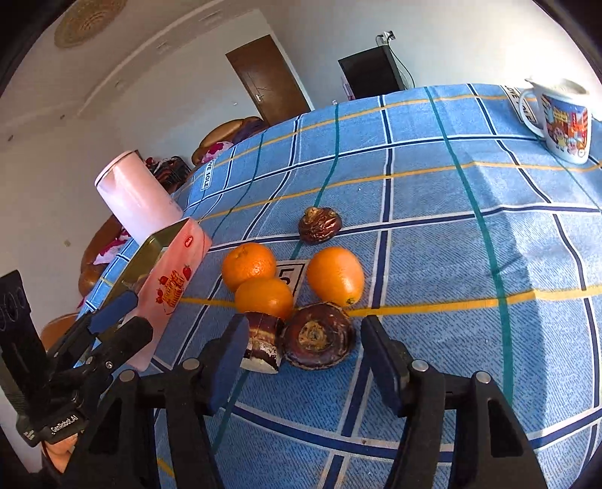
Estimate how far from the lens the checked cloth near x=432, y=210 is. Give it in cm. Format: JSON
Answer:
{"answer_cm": 16.4}
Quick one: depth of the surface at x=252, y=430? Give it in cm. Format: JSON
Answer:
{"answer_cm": 10.8}
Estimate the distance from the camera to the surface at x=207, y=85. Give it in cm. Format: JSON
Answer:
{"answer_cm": 293.6}
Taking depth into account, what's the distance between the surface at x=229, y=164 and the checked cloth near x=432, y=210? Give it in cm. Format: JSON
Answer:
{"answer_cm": 40.4}
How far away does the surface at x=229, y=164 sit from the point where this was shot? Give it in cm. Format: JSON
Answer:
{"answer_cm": 43.3}
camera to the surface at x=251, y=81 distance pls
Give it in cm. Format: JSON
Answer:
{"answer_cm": 316.6}
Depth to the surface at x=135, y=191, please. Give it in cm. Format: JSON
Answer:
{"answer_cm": 37.1}
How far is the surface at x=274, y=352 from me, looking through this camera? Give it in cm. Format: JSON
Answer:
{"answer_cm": 11.9}
